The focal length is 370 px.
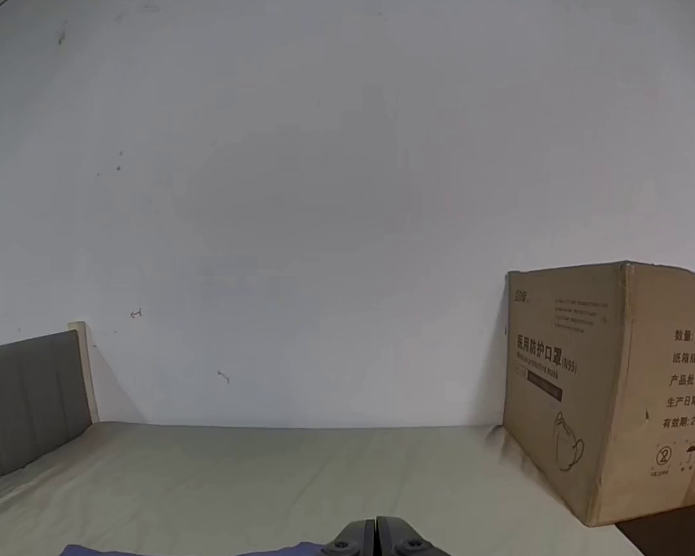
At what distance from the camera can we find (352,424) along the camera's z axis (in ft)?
3.75

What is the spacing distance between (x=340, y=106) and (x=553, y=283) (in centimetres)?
85.9

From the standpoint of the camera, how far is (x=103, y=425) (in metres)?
1.15

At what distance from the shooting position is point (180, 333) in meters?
1.20

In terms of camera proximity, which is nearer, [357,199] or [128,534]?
[128,534]

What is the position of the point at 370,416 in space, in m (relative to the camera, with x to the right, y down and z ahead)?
(0.071, 0.445, 1.138)

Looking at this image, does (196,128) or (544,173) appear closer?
(544,173)

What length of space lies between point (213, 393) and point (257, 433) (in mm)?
225

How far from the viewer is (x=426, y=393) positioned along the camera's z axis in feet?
3.70

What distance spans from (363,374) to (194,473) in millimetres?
591

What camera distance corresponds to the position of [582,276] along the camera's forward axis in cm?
65.2

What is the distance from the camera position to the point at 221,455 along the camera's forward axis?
907mm

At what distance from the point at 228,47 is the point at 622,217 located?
60.62 inches

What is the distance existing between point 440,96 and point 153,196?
1024 millimetres

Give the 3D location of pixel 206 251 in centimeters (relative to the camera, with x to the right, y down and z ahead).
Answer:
(-46.6, -10.3, 119.8)

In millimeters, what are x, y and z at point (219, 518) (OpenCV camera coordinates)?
(-268, 456, 599)

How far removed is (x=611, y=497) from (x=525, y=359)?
1.617 ft

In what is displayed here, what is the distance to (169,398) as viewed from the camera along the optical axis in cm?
119.3

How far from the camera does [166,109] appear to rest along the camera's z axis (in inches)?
48.45

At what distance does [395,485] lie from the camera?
28.55 inches

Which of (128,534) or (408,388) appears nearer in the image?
(128,534)
